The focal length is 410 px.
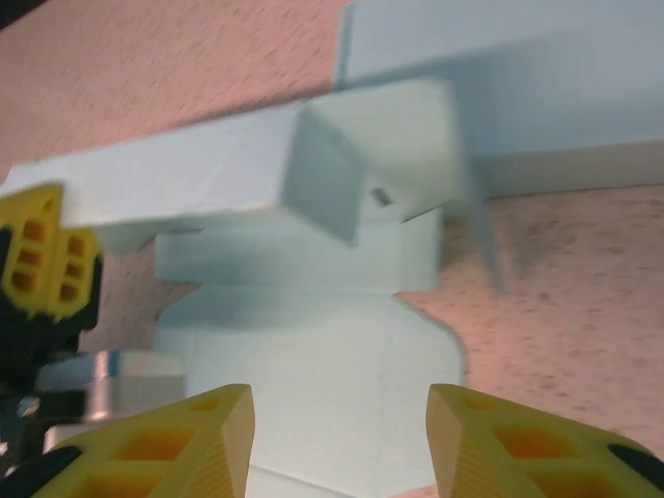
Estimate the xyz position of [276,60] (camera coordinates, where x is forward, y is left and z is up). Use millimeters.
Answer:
(300, 42, 143)

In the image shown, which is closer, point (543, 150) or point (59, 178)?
point (543, 150)

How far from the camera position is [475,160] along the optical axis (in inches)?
6.70

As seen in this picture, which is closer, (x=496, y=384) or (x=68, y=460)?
(x=68, y=460)

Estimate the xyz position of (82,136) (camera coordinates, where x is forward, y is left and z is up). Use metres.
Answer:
(0.412, 0.257, 0.120)

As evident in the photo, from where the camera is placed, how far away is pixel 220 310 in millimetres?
269

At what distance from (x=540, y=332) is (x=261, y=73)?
0.257 m

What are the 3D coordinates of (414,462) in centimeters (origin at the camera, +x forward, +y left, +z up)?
(19.1, -3.8, -9.9)

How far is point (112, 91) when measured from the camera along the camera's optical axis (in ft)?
1.325

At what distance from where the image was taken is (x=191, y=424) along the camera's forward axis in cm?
7.1

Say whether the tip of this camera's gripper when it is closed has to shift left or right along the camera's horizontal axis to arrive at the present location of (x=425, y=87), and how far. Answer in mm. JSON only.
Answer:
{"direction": "right", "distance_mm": 26}

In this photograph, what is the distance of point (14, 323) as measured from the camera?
165 millimetres

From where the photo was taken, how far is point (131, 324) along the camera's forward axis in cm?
30.9

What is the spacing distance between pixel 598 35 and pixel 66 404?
0.765ft

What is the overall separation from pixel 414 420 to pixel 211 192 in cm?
14.2

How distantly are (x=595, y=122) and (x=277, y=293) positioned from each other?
0.595ft

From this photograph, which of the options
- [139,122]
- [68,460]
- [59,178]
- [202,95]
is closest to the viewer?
[68,460]

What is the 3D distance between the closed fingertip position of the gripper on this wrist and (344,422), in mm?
130

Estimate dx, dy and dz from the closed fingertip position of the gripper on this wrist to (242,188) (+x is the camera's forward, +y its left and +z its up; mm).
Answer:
(38, 31, 55)

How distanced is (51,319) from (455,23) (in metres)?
0.227

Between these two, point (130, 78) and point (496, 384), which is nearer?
point (496, 384)

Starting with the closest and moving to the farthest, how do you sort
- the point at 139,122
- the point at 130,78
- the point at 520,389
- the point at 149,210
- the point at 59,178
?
1. the point at 149,210
2. the point at 520,389
3. the point at 59,178
4. the point at 139,122
5. the point at 130,78

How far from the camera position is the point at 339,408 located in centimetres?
21.4

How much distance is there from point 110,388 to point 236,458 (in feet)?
0.265

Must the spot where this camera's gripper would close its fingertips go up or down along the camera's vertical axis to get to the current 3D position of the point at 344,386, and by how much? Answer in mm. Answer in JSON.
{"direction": "down", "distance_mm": 36}

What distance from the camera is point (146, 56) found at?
1.274ft

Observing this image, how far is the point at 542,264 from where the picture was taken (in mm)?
185
